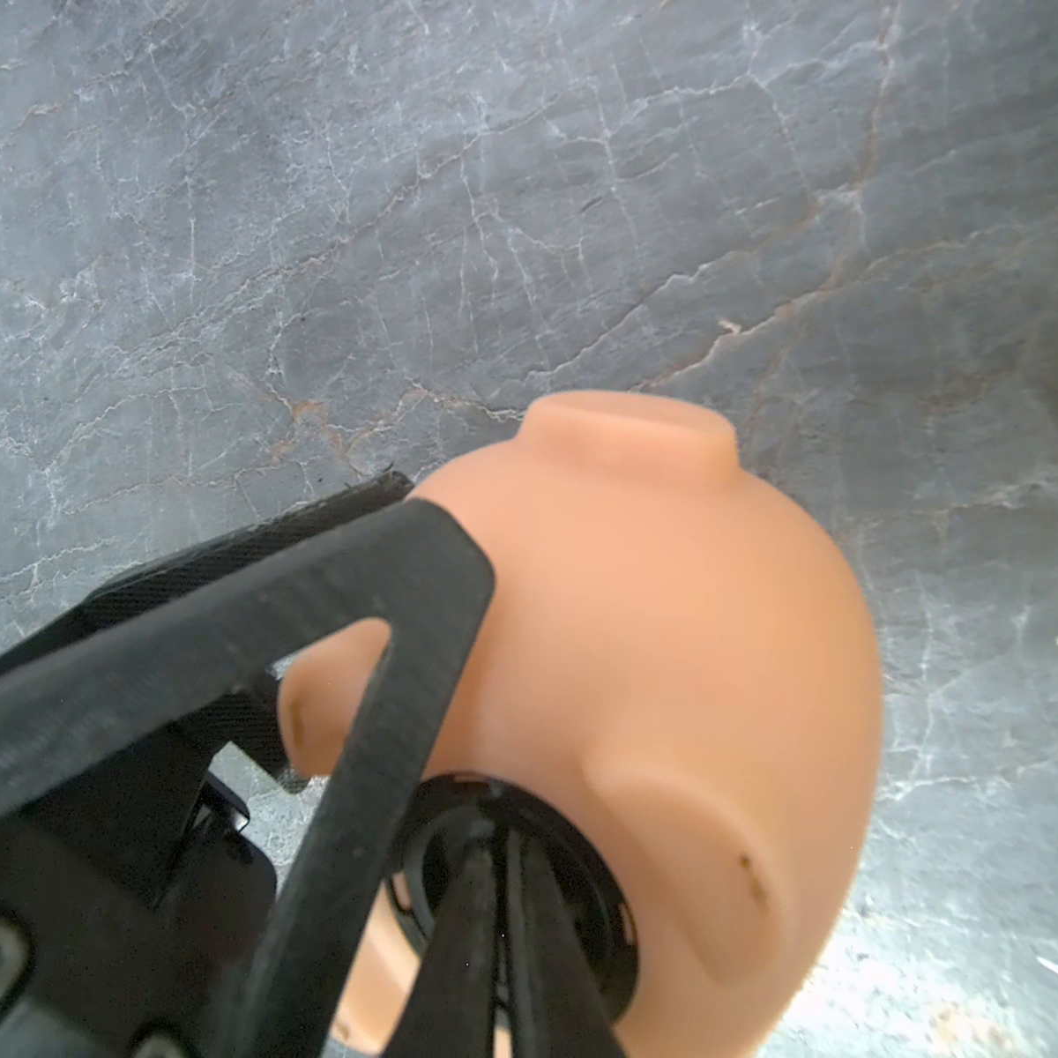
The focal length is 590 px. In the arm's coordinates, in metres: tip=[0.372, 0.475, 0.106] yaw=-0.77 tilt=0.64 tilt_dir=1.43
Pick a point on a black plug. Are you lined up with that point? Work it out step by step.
Black plug: pixel (596, 878)
Going straight down, the gripper lands at: (624, 719)
Error right in the picture ≈ 0.016 m, after correcting for the viewing angle (in raw pixels, the point is left of the landing spot)
Error up in the picture ≈ 0.005 m, after correcting for the viewing angle (in raw pixels, the point is below the landing spot)
Picture right, in the arm's axes = (cos(yaw), sin(yaw)) = (cos(-0.77), sin(-0.77)) = (0.718, -0.696)
Picture up, in the arm's axes = (-sin(yaw), cos(yaw)) = (0.696, 0.718)
Move = error right × picture right + error up × picture up = 0.016 × (0.718, -0.696) + 0.005 × (0.696, 0.718) = (0.015, -0.008) m
Target = tip + move = (0.372, 0.475) + (0.015, -0.008) = (0.387, 0.467) m
Length of the move = √(0.015² + (-0.008)²) = 0.017 m
Lined up (within 0.02 m)? 0.017 < 0.02, so yes
